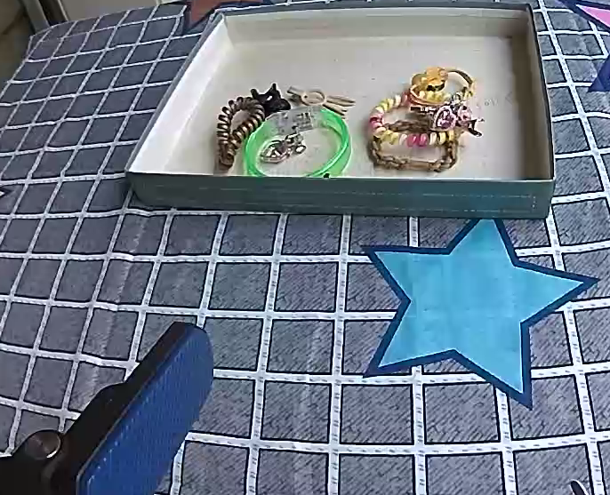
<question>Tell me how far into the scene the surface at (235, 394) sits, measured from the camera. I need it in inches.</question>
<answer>I'd estimate 11.7 inches.</answer>
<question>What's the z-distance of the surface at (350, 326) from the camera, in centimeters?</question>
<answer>Looks like 30.6 centimeters.</answer>
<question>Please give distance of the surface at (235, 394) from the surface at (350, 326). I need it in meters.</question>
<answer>Best guess: 0.076 meters.</answer>
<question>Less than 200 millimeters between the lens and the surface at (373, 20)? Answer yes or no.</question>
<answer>no</answer>
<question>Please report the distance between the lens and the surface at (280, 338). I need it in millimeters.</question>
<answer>I'd estimate 312 millimeters.</answer>
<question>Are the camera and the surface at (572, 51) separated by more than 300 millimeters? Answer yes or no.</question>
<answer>yes</answer>
